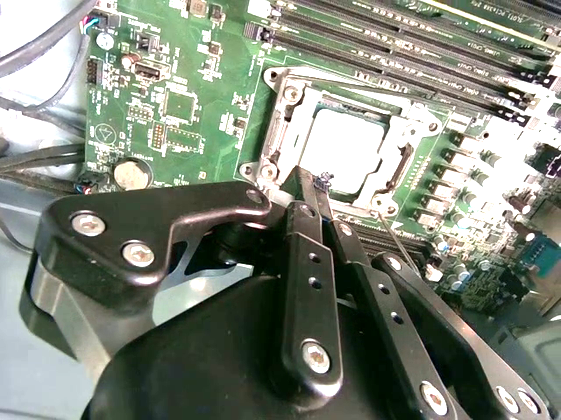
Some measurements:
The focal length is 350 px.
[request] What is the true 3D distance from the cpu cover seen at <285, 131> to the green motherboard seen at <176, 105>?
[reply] 62 mm
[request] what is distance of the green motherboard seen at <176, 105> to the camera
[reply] 192 mm
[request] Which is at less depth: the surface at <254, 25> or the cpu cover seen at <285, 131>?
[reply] the surface at <254, 25>
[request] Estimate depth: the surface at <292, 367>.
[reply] 60 mm
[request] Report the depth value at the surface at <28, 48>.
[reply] 133 mm
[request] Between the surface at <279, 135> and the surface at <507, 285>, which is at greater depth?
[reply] the surface at <507, 285>
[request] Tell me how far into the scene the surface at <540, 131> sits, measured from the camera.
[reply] 195 mm
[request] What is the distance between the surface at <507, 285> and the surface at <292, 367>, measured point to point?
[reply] 240 mm
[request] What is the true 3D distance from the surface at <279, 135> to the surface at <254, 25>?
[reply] 57 mm
